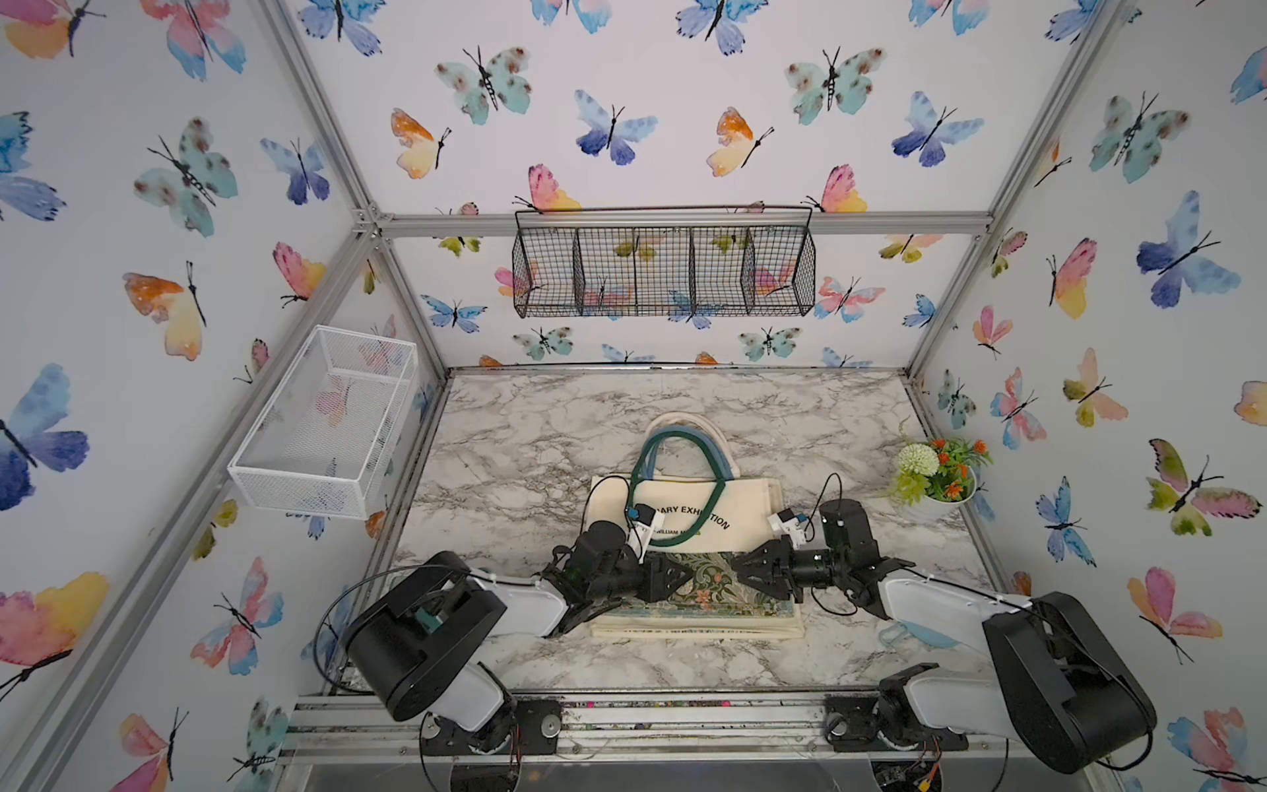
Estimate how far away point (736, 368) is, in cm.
127.6
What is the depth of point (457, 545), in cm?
96.3
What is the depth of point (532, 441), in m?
1.11
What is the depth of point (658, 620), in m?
0.85
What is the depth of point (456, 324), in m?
1.17
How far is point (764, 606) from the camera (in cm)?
81.6
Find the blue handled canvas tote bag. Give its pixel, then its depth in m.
(652, 456), 1.036 m
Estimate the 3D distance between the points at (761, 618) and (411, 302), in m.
0.96
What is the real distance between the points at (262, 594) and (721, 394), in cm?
93.1
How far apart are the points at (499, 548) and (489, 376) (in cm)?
47.1
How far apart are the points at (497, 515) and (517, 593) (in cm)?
45.9
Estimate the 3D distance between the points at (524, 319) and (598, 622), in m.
0.57
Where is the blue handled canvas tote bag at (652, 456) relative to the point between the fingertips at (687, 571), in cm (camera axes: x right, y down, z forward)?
-6.0, -18.2, 19.0
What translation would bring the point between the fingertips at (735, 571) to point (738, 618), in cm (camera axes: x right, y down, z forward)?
0.9, 8.5, 1.9
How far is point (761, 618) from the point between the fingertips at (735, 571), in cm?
9.8
